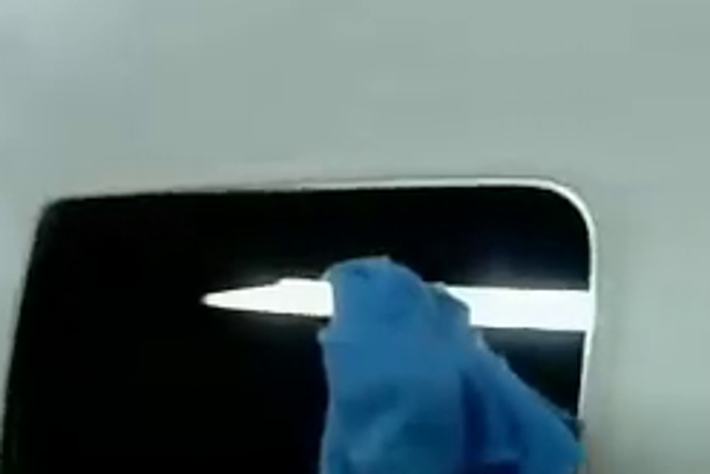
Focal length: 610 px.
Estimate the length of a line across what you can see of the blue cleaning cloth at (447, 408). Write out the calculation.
Real size ≈ 4.5 cm
Edge pixels: (329, 399), (564, 417)
Apparent size = √((564 − 329)² + (417 − 399)²) = 236 px
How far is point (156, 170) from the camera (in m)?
0.210
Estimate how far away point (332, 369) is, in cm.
11.8
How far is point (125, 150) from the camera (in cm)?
22.4
